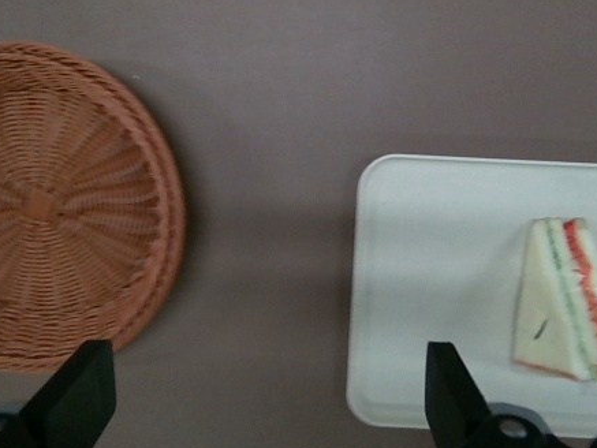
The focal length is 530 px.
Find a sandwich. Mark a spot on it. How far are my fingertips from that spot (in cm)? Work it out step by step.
Where the fingertips would meet: at (274, 347), depth ≈ 16.3 cm
Sandwich: at (570, 301), depth ≈ 44.3 cm
Ahead = object depth - fingertip depth = 44.3 - 16.3 = 28.0 cm
Right of the fingertips ≈ 22.8 cm
Down from the fingertips ≈ 5.1 cm
Distance = √(ahead² + right² + down²) = √(28.0² + 22.8² + 5.1²) = 36.5 cm
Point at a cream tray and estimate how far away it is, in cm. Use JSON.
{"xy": [447, 253], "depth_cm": 49.9}
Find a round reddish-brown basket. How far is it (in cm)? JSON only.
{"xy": [23, 206], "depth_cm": 49.8}
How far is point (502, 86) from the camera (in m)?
0.480
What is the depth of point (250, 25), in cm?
48.4
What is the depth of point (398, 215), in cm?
49.6
